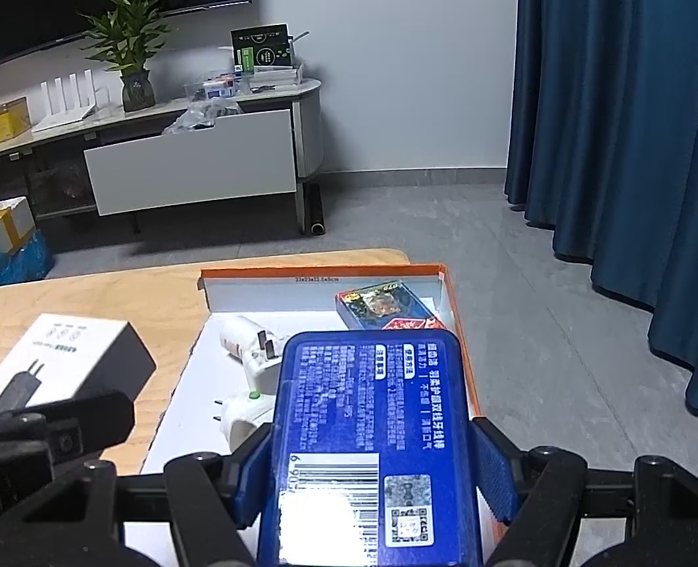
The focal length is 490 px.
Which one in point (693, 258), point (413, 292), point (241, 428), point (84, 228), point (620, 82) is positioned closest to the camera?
point (241, 428)

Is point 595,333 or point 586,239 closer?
point 595,333

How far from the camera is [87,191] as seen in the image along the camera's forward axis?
1.344m

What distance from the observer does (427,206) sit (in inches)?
61.28

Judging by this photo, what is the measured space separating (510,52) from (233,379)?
1.497 metres

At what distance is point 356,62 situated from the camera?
1.469 m

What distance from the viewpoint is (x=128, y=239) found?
147.2 centimetres

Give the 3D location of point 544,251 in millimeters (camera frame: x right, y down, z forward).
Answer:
(532, -93, 1281)

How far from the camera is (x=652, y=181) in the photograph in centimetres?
88.0

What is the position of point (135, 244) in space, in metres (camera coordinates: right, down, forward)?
(-0.661, -0.129, 1.435)

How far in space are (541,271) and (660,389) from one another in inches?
18.55

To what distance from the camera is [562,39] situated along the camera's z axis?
3.631 feet

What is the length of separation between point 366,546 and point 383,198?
1550 mm

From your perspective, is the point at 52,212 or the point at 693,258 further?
the point at 52,212

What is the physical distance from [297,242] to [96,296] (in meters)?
0.907

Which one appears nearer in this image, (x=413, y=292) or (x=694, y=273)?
(x=413, y=292)

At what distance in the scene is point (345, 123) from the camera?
5.190 feet

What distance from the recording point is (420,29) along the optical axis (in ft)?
4.628

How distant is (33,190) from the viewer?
1275 mm

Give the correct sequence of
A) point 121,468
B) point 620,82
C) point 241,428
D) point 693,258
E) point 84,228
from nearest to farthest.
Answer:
point 241,428 < point 121,468 < point 693,258 < point 620,82 < point 84,228

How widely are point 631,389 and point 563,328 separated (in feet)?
0.700

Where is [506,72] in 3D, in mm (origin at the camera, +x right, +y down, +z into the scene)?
(510, -710, 1478)

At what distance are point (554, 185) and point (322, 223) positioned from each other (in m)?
0.680
